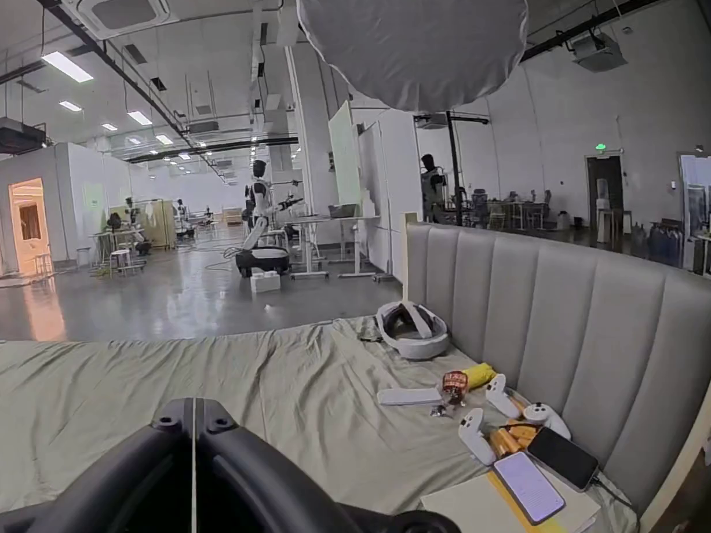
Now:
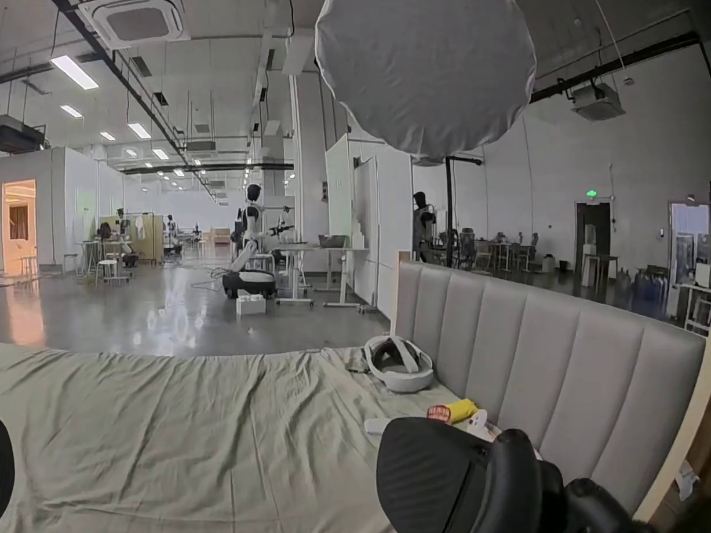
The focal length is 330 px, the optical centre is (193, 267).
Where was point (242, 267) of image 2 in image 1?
[254, 245]
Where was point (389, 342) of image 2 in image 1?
[400, 308]
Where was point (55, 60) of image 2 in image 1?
[46, 57]
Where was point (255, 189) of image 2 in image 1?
[260, 165]
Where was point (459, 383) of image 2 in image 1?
[475, 347]
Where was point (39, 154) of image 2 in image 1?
[42, 152]
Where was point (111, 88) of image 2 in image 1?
[106, 79]
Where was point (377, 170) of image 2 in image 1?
[381, 135]
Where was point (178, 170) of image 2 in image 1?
[184, 153]
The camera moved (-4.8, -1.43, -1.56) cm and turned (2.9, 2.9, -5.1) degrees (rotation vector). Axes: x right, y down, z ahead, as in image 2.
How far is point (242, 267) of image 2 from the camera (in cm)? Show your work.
Match in image 1: (254, 245)
Lens distortion: small
With the camera's turn undone = (254, 245) rotated by (-2.9, -2.9, 5.1) degrees = (238, 267)
Shift in x = 238 − 242 = -4 px, too small to triangulate
Depth by eye ≈ 447.0 cm
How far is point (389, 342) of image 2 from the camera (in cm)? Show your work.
Match in image 1: (400, 308)
Lens distortion: too large to triangulate
Depth by eye ≈ 96.3 cm
